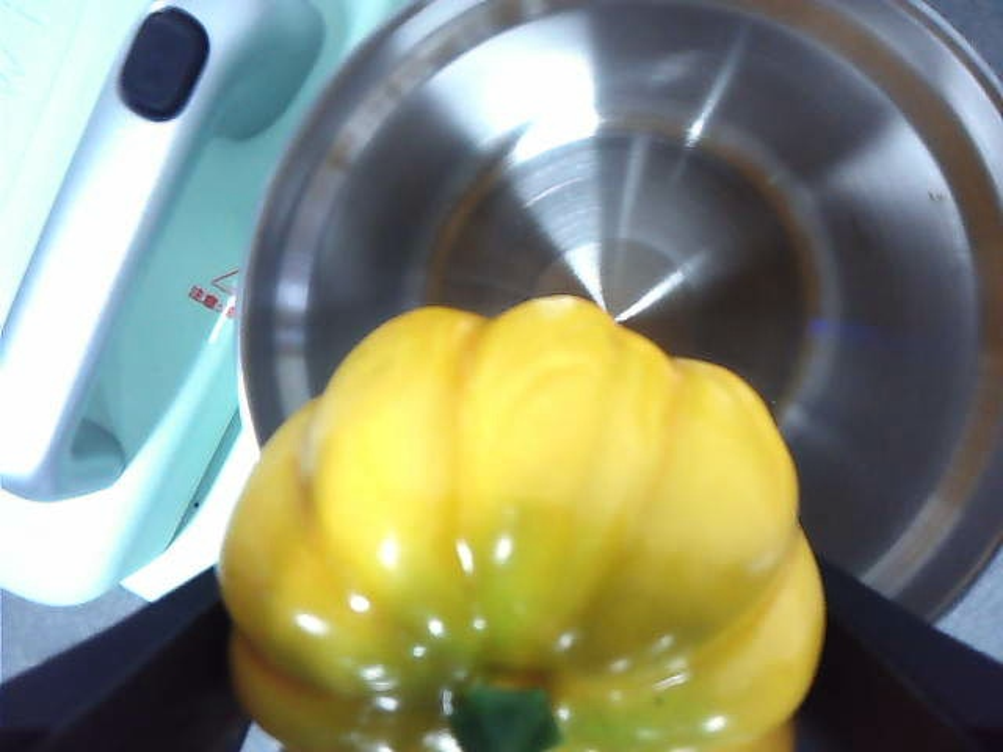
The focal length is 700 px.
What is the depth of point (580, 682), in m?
0.069
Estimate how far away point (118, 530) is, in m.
0.211
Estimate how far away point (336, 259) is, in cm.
14.6
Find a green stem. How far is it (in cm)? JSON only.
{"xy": [502, 719], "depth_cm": 6.6}
